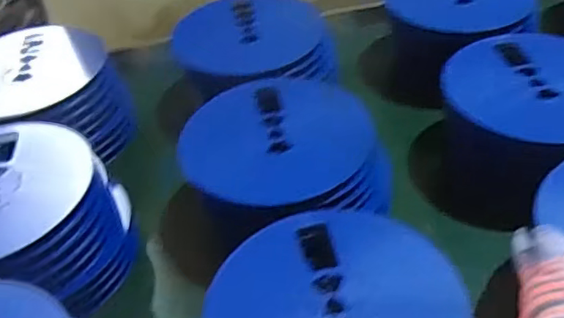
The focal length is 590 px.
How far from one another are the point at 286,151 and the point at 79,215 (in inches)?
7.32

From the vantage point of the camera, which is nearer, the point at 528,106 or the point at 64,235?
the point at 64,235

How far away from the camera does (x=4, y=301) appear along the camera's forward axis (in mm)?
444

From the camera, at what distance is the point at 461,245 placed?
550 mm

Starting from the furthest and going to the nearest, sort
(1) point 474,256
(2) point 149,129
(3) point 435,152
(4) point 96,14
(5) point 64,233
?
(4) point 96,14 → (2) point 149,129 → (3) point 435,152 → (1) point 474,256 → (5) point 64,233

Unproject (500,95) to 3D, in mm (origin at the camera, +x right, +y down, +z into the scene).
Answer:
(209, -61, 555)

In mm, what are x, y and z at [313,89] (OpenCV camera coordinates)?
(32, -71, 592)

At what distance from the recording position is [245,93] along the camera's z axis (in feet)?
1.907

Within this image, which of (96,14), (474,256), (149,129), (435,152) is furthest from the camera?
(96,14)

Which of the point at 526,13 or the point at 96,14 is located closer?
the point at 526,13

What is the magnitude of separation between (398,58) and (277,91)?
0.207 meters

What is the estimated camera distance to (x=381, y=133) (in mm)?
674

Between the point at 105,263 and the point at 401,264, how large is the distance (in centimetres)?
26.9

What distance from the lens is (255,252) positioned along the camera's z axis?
43.7 centimetres

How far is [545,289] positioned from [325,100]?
0.290m

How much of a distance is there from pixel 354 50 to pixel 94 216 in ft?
1.401

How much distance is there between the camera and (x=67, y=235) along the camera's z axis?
492mm

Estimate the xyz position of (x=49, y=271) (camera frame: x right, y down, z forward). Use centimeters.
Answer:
(-18.8, 9.1, 48.1)

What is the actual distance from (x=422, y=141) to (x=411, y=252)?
24.8cm

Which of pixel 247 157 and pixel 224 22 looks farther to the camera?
pixel 224 22

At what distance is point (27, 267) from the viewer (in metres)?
0.464

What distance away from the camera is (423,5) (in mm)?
705

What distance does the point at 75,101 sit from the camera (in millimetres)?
624
